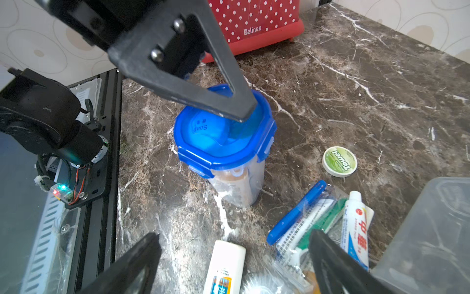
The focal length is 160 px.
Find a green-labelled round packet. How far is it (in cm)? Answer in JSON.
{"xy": [340, 160], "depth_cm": 24.9}
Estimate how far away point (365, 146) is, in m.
0.265
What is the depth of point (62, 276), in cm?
22.8
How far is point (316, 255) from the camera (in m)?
0.087
